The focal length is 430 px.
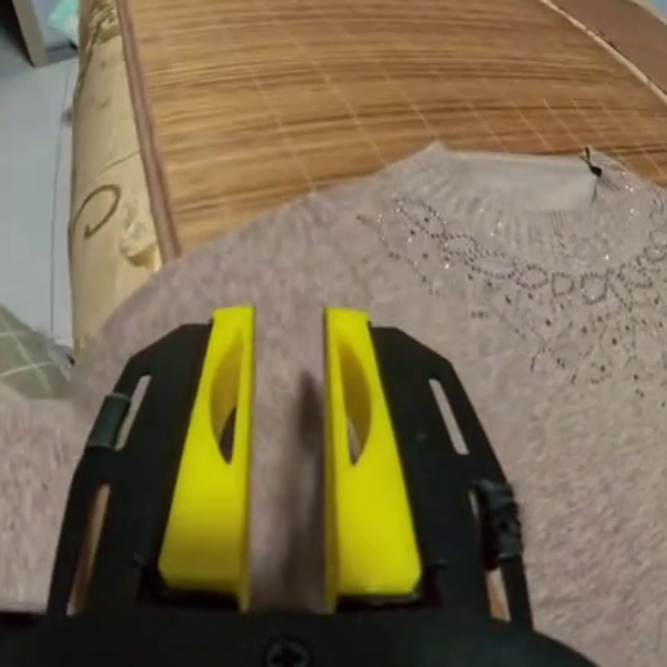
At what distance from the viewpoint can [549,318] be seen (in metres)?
0.339

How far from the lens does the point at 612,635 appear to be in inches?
9.33

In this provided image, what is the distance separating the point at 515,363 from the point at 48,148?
1.650m

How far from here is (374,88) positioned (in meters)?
0.458

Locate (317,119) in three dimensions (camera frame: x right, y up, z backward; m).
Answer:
(-0.013, 0.220, -0.412)

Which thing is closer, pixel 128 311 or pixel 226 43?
pixel 128 311

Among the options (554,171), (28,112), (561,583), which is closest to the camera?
(561,583)

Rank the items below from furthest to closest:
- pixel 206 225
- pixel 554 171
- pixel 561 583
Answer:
pixel 554 171 > pixel 206 225 > pixel 561 583

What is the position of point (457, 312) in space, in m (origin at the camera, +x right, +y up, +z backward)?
(0.095, 0.016, -0.324)

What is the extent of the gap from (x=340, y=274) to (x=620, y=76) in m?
0.771

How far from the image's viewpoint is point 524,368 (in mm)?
316

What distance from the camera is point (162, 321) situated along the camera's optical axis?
10.99 inches

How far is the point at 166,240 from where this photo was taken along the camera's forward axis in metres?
0.315

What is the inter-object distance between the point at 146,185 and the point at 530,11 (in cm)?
89.1

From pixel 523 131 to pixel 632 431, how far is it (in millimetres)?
363

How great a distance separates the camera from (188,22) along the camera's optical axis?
0.490 metres

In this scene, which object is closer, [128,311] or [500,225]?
[128,311]

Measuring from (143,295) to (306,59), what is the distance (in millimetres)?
375

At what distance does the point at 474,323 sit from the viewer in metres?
0.323

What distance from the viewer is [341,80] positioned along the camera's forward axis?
0.455 meters

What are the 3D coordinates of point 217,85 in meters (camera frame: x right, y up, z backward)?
(-0.122, 0.272, -0.415)

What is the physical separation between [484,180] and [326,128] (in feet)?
0.549
